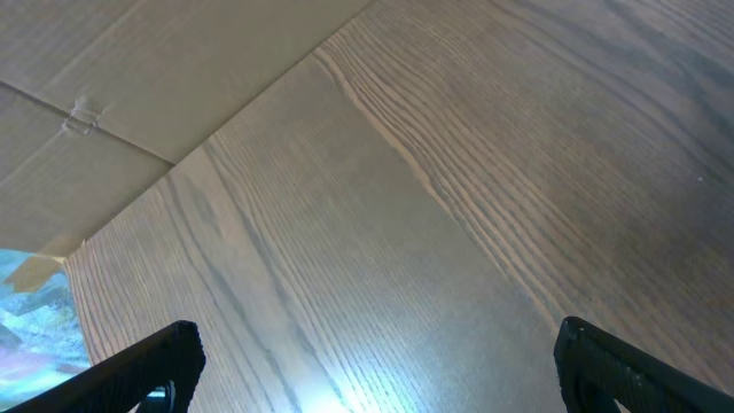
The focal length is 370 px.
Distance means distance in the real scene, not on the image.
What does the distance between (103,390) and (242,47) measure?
449mm

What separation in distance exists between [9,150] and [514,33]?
0.553m

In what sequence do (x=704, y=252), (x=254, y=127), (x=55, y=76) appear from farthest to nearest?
(x=254, y=127), (x=55, y=76), (x=704, y=252)

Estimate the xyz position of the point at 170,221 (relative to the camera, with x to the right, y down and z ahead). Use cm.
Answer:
(-26.0, 1.9, 48.3)

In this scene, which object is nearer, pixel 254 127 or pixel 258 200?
pixel 258 200

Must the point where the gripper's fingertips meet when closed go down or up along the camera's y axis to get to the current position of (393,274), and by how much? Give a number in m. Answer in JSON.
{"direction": "down", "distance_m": 0.033}

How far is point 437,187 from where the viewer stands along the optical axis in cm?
38.5

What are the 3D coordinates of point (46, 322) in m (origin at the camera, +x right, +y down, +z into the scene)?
(-0.537, 0.192, 0.612)

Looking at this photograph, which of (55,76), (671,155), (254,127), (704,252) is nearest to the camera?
(704,252)

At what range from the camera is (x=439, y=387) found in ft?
1.083

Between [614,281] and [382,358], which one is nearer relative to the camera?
[614,281]

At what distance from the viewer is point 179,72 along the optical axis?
1.381 feet

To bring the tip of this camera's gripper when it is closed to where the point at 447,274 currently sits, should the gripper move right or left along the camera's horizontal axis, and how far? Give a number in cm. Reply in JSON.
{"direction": "right", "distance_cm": 7.6}

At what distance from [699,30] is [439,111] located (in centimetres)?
25.1

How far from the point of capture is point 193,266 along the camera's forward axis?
0.451 metres

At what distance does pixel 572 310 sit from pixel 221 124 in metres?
0.464

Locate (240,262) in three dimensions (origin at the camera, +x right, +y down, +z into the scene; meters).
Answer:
(-0.150, 0.064, 0.432)

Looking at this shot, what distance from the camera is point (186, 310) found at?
0.436 m

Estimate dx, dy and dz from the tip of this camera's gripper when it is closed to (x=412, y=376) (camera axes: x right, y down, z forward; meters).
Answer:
(0.040, 0.121, 0.244)

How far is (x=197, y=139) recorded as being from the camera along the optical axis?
50.1 cm

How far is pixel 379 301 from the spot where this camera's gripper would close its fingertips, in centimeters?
28.0

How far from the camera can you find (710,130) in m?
0.323

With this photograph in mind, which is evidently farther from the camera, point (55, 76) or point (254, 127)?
point (254, 127)

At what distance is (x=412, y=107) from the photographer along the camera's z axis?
42.2cm

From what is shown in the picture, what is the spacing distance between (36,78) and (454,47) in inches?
16.79

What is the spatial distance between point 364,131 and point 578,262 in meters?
0.257

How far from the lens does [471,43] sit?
0.423m
